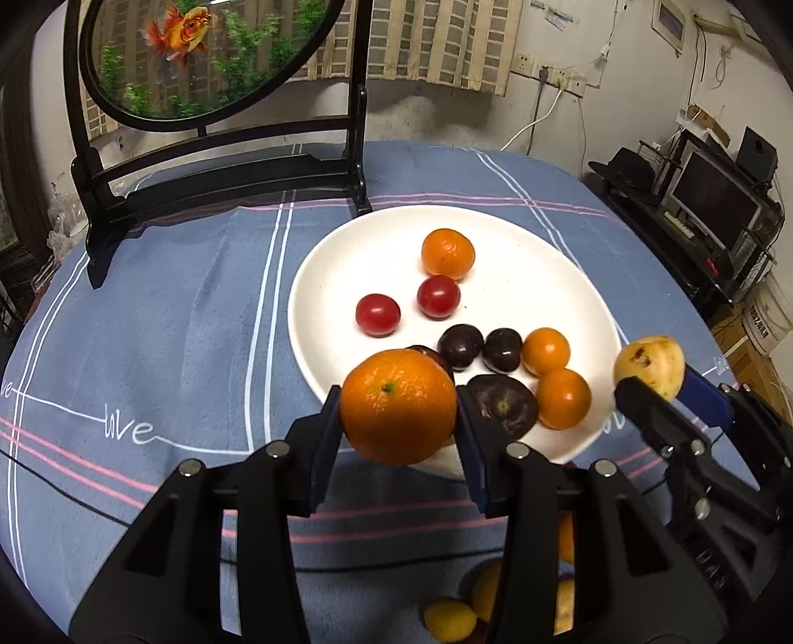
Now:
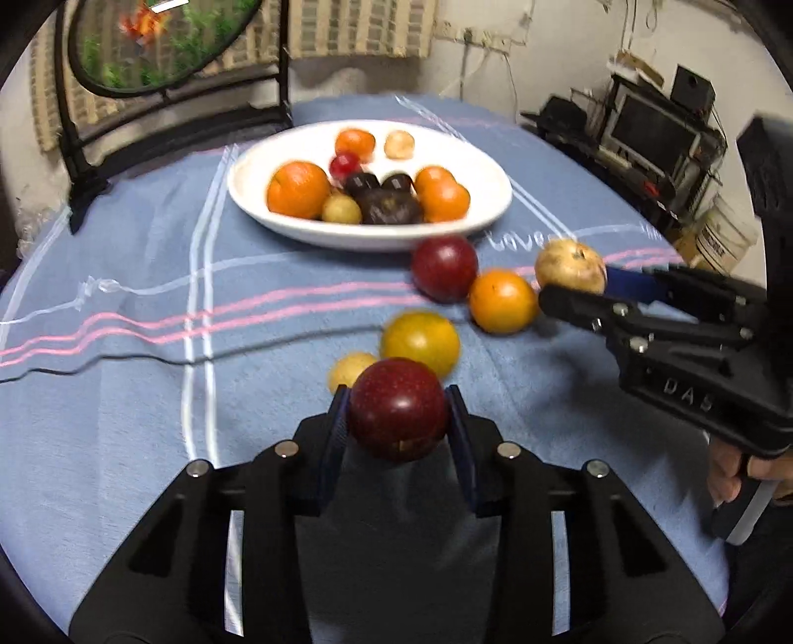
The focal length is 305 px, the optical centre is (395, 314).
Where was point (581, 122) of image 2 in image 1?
[648, 182]
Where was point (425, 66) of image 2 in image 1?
[497, 102]
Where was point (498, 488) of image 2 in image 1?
on the gripper
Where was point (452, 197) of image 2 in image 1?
[574, 400]
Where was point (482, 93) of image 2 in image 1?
[552, 138]
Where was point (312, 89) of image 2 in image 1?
[376, 113]
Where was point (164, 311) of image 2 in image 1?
hidden
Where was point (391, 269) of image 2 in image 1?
hidden
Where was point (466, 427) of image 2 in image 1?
on the gripper
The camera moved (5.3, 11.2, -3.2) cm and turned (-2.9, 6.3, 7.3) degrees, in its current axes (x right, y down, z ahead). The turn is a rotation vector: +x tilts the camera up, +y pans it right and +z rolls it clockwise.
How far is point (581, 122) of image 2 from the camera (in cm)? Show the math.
Same point in image 1: (648, 182)
Lens distortion: too large to triangulate
Estimated depth ~ 85.4 cm
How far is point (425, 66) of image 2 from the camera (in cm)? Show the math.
Same point in image 1: (497, 102)
Lens distortion: too large to triangulate
Estimated depth ~ 82.2 cm
